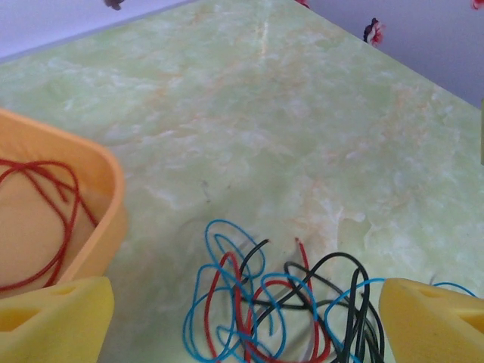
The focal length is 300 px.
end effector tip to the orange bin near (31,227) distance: 9.2 inches.
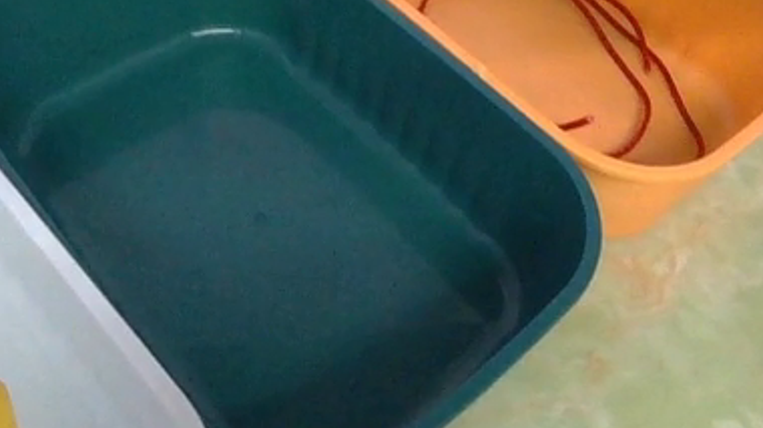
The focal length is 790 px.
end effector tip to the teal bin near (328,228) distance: 9.5 inches.
